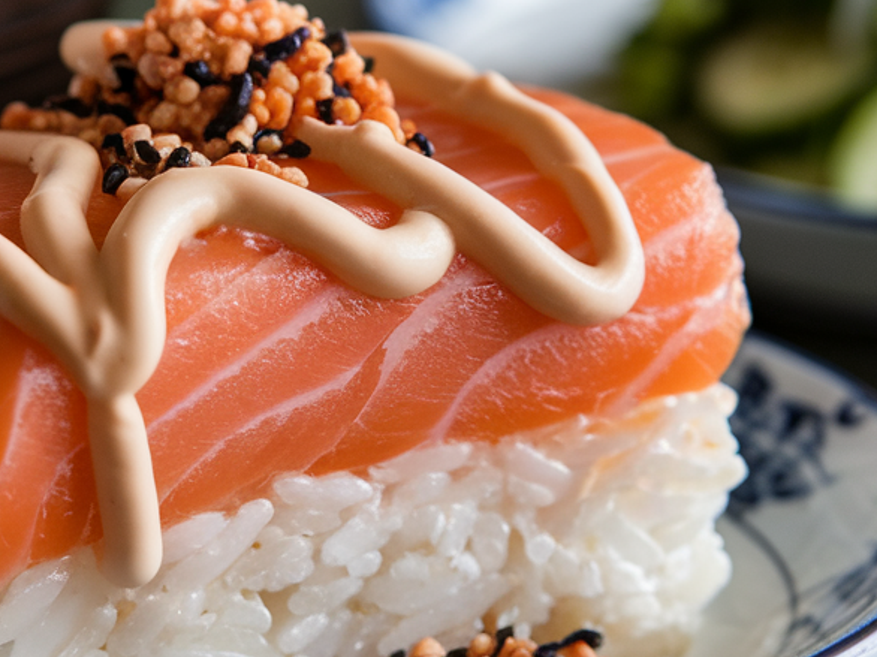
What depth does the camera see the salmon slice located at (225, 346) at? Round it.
That's 25 cm.

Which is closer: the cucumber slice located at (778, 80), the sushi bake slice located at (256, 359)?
The sushi bake slice is closer to the camera.

